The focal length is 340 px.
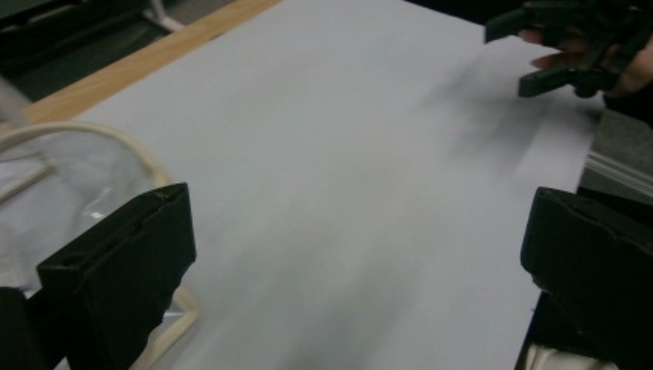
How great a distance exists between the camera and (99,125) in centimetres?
37.8

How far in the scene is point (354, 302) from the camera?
0.27 meters

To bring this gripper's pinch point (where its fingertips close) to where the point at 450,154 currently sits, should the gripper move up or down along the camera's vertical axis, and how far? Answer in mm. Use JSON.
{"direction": "up", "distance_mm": 41}

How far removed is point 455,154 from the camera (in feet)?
1.19

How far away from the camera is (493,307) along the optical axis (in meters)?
0.27

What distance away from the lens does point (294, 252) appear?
11.42 inches

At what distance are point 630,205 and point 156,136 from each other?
0.54 meters

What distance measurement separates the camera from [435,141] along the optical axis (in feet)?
1.23

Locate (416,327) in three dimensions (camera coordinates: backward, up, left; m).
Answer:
(-0.255, -0.109, -0.069)

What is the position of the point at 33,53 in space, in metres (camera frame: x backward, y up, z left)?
(-1.396, 0.555, 1.234)

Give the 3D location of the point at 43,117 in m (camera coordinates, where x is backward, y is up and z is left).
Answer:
(-0.418, 0.085, 0.357)

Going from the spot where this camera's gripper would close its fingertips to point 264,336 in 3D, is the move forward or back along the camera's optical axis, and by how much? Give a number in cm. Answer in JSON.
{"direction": "forward", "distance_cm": 13.5}

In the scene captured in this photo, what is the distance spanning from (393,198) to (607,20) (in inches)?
9.69

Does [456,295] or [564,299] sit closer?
[564,299]

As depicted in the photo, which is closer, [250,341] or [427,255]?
[250,341]

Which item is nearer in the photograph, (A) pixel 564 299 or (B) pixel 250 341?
(A) pixel 564 299

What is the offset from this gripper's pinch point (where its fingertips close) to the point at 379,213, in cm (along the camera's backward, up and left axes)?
(-20.2, -1.9, -4.0)

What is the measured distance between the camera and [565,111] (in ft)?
1.34

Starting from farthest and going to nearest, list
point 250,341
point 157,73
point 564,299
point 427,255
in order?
point 157,73 > point 427,255 > point 250,341 > point 564,299

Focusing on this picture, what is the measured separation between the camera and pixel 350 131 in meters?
0.38

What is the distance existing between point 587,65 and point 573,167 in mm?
114

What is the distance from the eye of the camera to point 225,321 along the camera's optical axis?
254 mm

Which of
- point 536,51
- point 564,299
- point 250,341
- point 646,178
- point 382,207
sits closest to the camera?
point 564,299

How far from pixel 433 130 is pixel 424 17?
25.9cm

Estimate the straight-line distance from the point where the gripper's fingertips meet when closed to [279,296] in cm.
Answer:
17.9

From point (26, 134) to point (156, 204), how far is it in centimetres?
41.8

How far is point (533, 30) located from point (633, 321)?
0.37 meters
